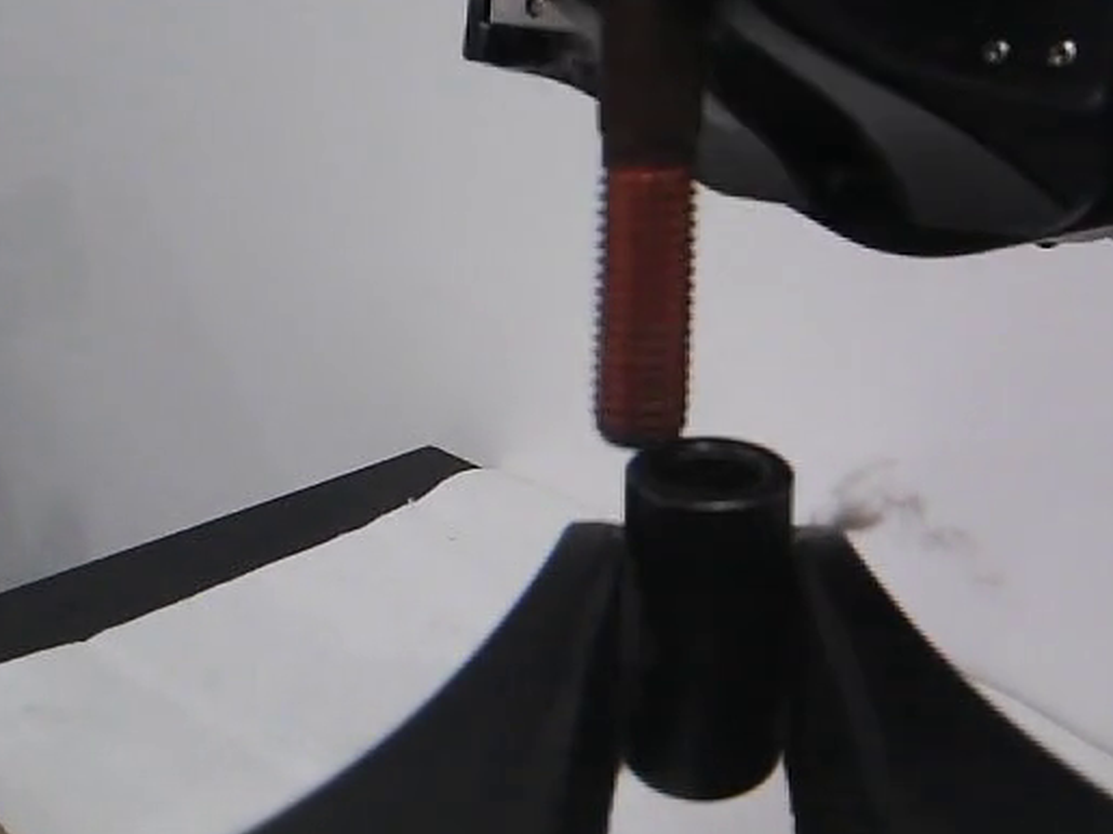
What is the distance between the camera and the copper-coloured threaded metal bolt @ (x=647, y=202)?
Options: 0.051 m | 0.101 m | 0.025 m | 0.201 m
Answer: 0.101 m
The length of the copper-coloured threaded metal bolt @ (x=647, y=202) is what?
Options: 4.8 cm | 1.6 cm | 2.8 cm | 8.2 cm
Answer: 2.8 cm
